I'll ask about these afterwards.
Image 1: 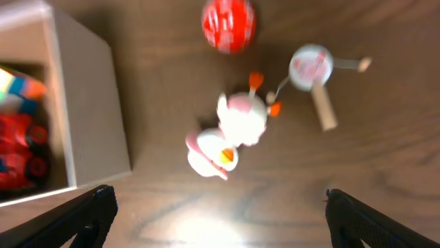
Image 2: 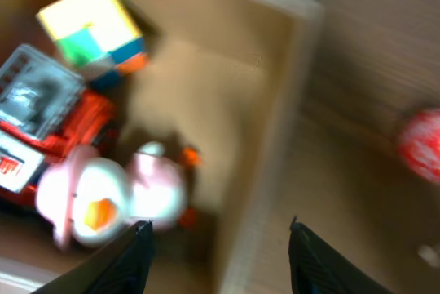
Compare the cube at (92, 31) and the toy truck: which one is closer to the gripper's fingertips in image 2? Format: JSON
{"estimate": "toy truck"}

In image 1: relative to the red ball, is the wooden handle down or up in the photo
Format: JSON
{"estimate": "down"}

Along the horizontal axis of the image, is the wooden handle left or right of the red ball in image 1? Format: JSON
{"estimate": "right"}

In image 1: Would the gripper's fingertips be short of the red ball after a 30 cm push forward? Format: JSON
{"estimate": false}

